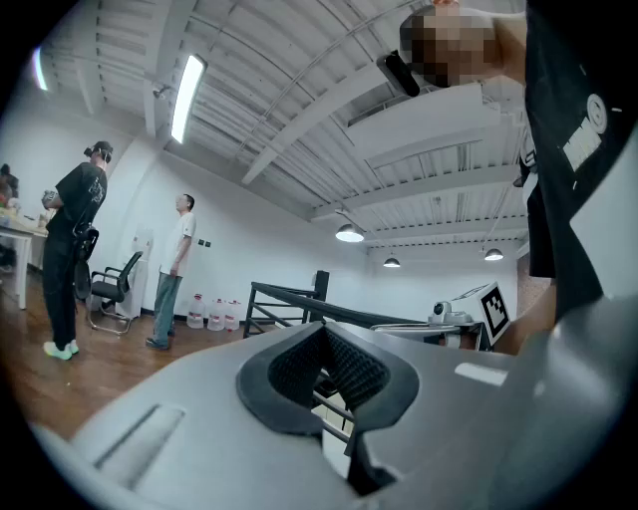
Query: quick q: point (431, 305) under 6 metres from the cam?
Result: Yes
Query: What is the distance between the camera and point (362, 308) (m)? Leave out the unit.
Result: 4.87
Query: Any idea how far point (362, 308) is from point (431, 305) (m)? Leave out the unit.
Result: 2.20
